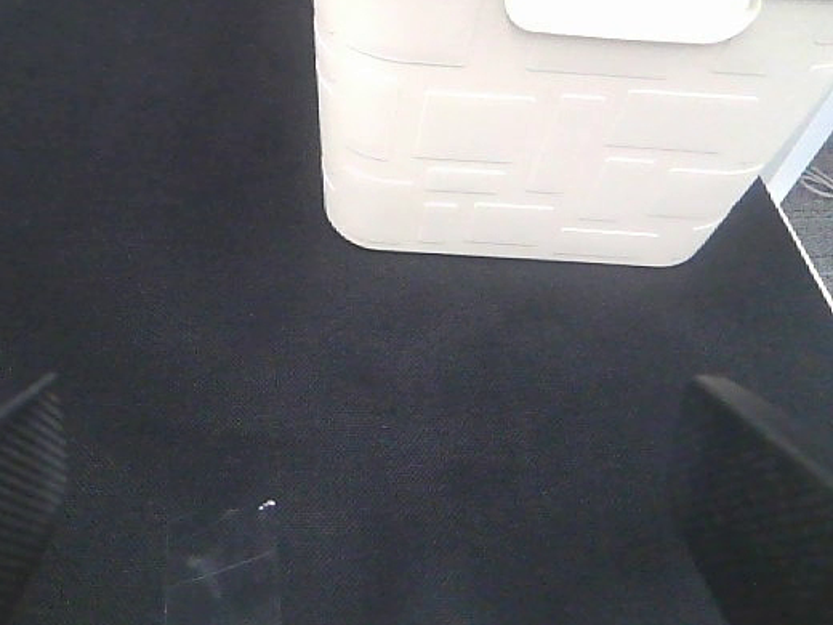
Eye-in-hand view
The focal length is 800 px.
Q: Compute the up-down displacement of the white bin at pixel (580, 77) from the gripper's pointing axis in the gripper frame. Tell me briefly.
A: Approximately 1.2 centimetres up.
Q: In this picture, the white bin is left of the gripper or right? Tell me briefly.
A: I'm going with right.
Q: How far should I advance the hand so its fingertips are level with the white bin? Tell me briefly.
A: 21.9 centimetres forward.
